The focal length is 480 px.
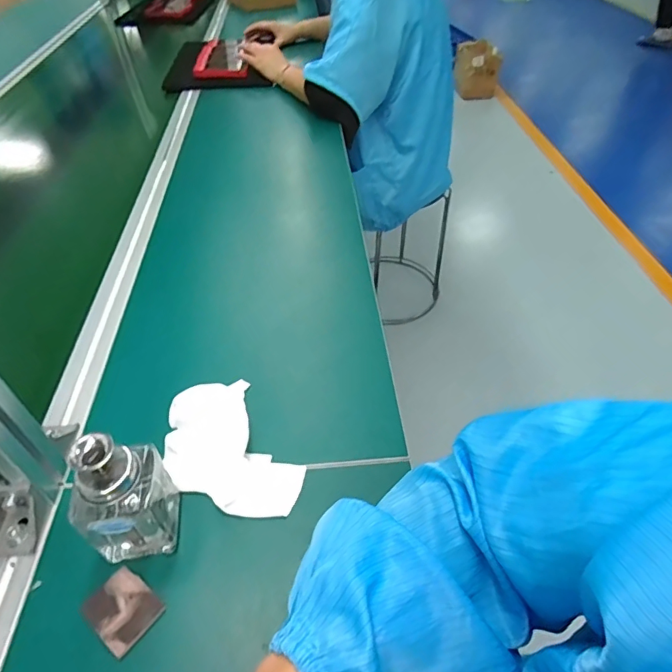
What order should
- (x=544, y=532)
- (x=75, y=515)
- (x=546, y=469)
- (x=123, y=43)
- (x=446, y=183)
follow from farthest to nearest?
(x=123, y=43)
(x=446, y=183)
(x=75, y=515)
(x=546, y=469)
(x=544, y=532)

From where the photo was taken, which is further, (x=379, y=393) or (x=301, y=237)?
(x=379, y=393)

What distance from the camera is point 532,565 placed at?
0.26 m

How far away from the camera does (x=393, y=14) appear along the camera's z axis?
89.6 cm

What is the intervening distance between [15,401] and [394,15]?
3.003 feet

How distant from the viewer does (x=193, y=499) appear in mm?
390

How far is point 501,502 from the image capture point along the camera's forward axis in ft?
0.98

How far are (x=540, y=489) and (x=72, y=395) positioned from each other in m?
0.43

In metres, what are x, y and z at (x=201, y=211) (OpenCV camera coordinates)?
(-0.347, -0.320, 1.228)

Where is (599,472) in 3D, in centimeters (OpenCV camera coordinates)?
(12.9, 6.7, 23.4)

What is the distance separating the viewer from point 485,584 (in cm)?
31.8

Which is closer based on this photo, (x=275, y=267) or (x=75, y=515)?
(x=75, y=515)

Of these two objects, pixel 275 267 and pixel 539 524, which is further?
pixel 275 267

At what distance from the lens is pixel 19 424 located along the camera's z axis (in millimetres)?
356

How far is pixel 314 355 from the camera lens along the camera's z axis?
4.938 feet

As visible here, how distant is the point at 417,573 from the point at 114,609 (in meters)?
0.21

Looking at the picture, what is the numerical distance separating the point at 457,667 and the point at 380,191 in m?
1.00

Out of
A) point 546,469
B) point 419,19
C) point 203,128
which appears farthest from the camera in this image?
point 203,128

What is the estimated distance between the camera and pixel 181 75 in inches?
40.66

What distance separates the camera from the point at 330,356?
150.9 cm

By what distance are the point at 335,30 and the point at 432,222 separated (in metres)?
0.66

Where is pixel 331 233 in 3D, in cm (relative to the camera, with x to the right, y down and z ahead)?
(-1.2, -28.5, 132.2)

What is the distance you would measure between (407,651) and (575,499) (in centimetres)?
14.1
